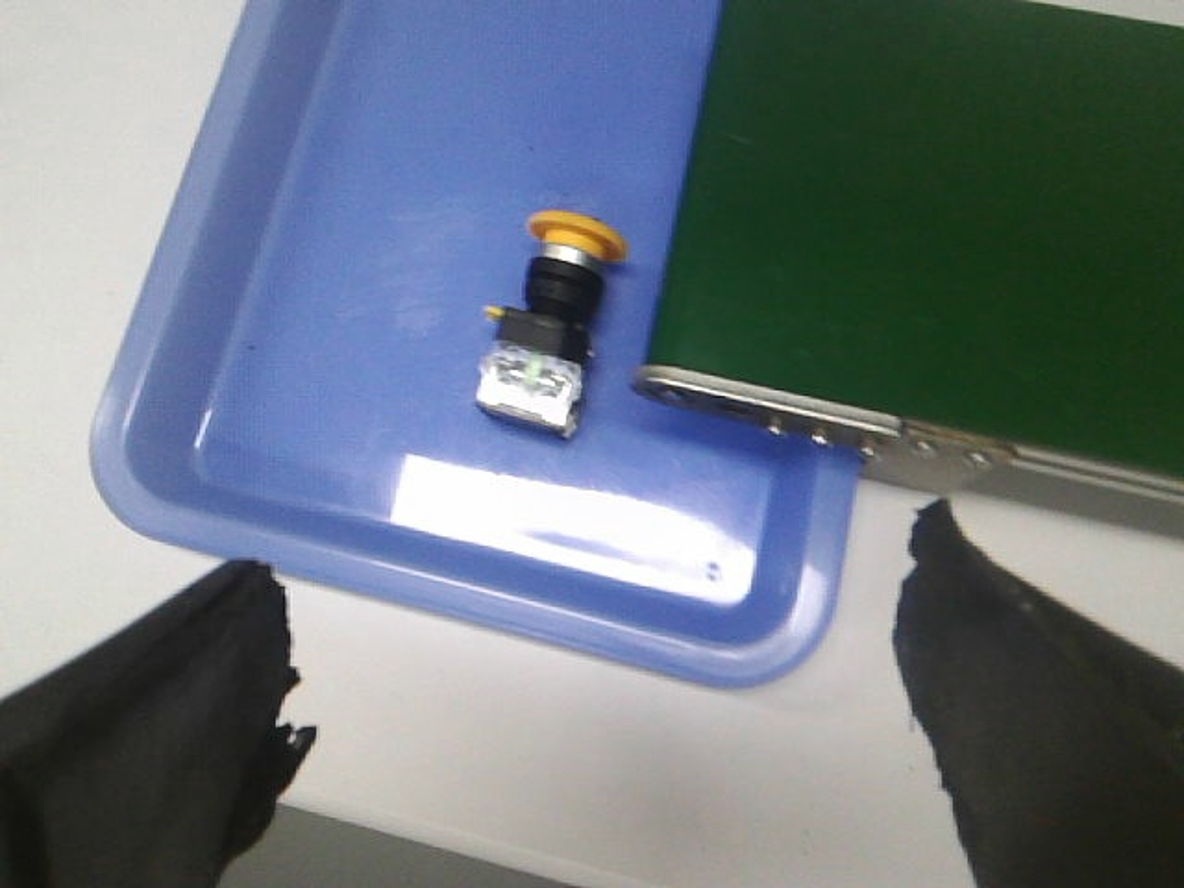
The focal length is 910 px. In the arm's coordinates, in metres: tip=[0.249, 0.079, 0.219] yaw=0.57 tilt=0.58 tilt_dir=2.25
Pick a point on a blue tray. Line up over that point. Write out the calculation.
Blue tray: at (289, 420)
Spot straight below the gripper: (612, 631)
Gap right in the picture ≈ -0.125 m
Gap up in the picture ≈ 0.074 m
Picture right, in the arm's axes = (cos(yaw), sin(yaw)) = (cos(0.57), sin(0.57)) = (0.842, 0.540)
Picture up, in the arm's axes = (-sin(yaw), cos(yaw)) = (-0.540, 0.842)
Move = gap right * picture right + gap up * picture up = -0.125 * (0.842, 0.540) + 0.074 * (-0.540, 0.842) = (-0.145, -0.005) m
Goal = tip + move = (0.249, 0.079) + (-0.145, -0.005) = (0.104, 0.074) m
Distance to move = sqrt((-0.145)^2 + (-0.005)^2) = 0.145 m
Lined up to begin with (within 0.02 m)? 0.145 >= 0.02, so no
